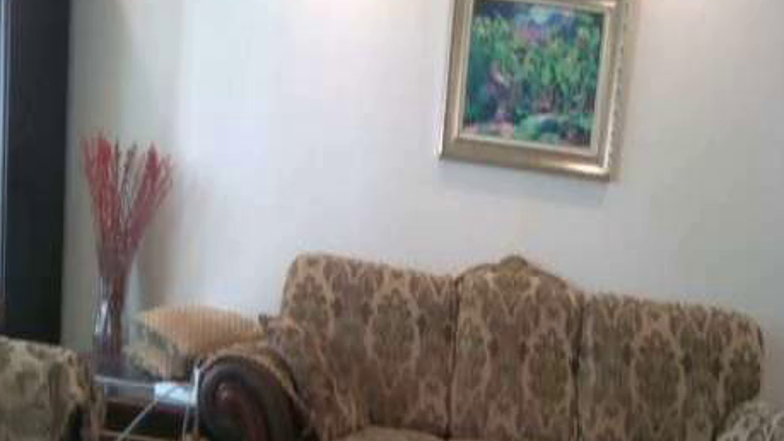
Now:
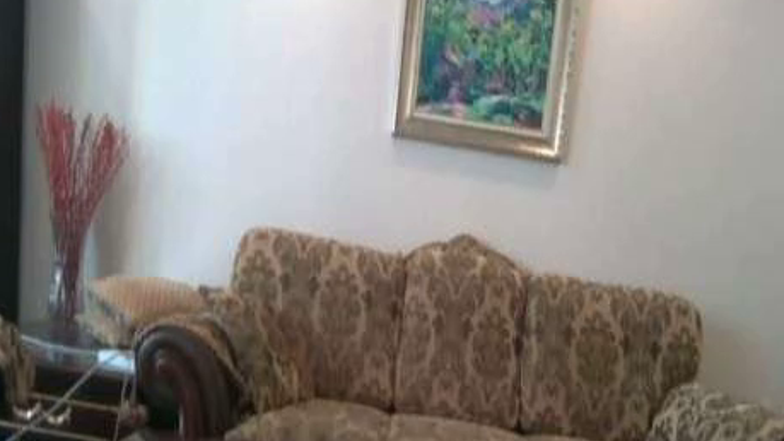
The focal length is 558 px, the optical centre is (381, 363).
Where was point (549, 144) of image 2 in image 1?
[598, 162]
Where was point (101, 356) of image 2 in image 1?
[158, 389]
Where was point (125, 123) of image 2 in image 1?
[170, 152]
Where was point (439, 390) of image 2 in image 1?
[496, 415]
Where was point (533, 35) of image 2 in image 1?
[581, 53]
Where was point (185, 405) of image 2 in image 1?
[249, 438]
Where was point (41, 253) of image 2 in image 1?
[86, 285]
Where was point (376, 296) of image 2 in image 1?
[429, 320]
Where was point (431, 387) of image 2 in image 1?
[487, 411]
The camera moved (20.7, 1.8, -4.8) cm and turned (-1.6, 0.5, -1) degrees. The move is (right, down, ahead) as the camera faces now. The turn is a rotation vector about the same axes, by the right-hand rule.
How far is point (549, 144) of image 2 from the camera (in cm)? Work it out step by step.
Match in image 1: (598, 162)
Lens distortion: small, but non-square pixels can throw off triangulation
Estimated depth ≈ 261.1 cm
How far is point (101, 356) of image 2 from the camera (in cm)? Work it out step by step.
Match in image 1: (158, 389)
Lens distortion: small
With the camera's turn undone = (158, 389) rotated by (1.6, -0.5, 1) degrees = (152, 370)
Parallax in x = 152 - 101 = 51 px
Pixels from centre = 152 - 381 = -229 px
Depth = (focal length × move right - pixels from centre × move ahead) / parallax = (558 × 20.7 - (-229) × (-4.8)) / 51 = (11550.6 - 1099.2) / 51 = 10451.4 / 51 = 204.9 cm
